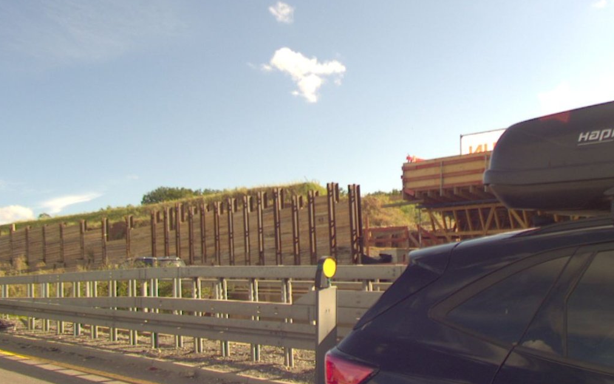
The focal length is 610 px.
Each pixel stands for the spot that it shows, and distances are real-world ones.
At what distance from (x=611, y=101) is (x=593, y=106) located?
65mm

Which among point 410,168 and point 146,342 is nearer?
point 146,342

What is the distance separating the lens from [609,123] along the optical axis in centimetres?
214

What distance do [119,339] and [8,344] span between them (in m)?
2.19

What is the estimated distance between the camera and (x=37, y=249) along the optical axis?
4842 centimetres

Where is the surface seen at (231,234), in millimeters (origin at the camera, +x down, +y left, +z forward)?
(2284, 4123, 33134)

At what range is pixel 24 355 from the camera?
32.8 ft

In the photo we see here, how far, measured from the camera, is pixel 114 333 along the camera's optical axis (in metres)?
11.0

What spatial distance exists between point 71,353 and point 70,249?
37.4 m

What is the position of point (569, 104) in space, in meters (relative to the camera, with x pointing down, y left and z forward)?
(-0.31, -0.98, 2.29)

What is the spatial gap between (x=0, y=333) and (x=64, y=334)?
1.85 metres

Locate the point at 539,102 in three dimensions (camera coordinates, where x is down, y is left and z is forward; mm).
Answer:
(-334, -913, 2402)

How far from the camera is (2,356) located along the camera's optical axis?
978 centimetres

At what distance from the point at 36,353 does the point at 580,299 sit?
9.70m

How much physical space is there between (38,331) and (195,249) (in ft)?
72.8

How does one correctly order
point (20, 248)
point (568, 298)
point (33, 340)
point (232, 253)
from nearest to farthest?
point (568, 298), point (33, 340), point (232, 253), point (20, 248)

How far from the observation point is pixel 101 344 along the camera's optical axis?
10.5 metres

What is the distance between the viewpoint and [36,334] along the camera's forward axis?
1230cm

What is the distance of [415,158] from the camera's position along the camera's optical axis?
26.8m

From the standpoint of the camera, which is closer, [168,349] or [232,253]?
[168,349]

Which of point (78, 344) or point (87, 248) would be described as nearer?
point (78, 344)

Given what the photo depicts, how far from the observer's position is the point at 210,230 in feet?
112

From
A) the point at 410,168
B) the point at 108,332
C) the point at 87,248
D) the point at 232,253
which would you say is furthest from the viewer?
the point at 87,248
